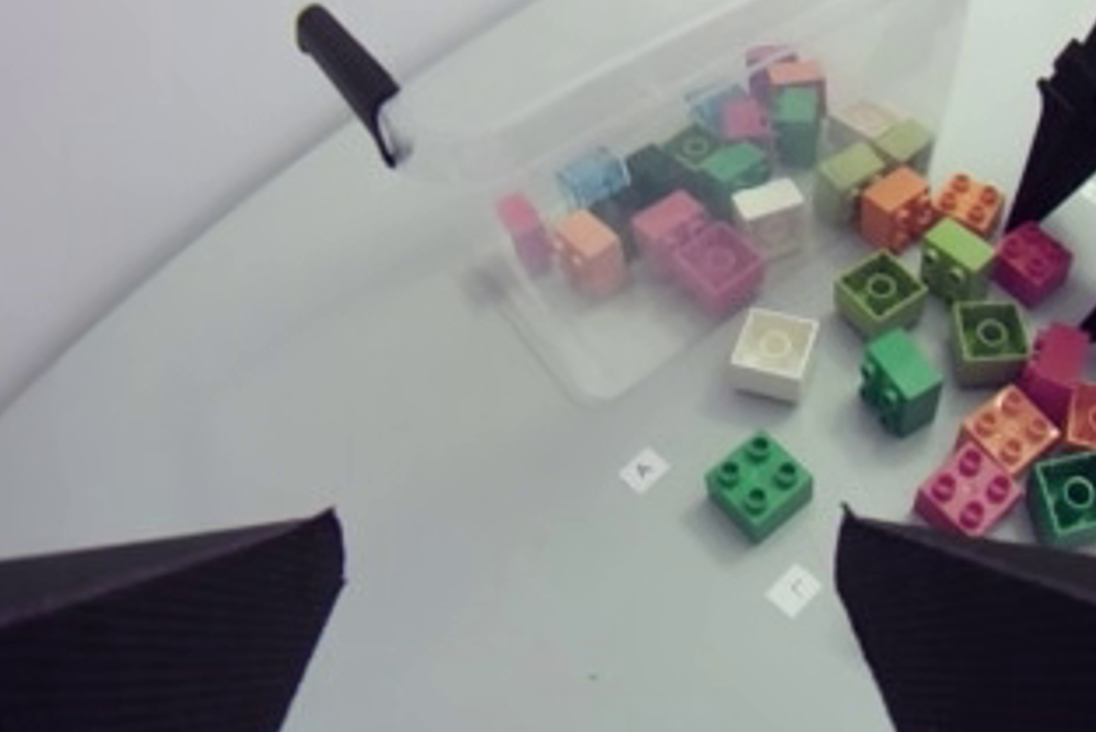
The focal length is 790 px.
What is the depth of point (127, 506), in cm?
39.2
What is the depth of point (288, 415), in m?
0.406
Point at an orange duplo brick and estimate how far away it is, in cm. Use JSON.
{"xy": [894, 215], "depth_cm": 36.2}
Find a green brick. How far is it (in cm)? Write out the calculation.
Pixel: (754, 481)
Edges: (730, 452), (788, 517)
Apparent size = √((788 − 730)² + (517 − 452)²) = 87 px
Physical size ≈ 3.5 cm
Distance from the camera = focal length × physical size ÷ apparent size = 790 × 3.5 ÷ 87 = 31.8 cm
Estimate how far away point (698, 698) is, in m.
0.273
